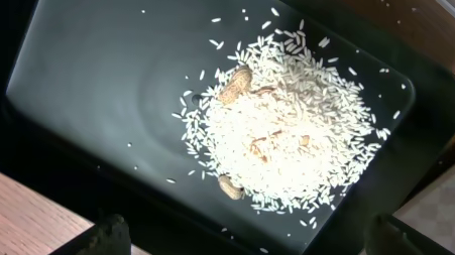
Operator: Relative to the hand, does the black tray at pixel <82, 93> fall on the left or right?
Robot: left
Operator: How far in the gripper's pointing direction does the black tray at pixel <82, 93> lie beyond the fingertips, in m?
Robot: 0.142 metres
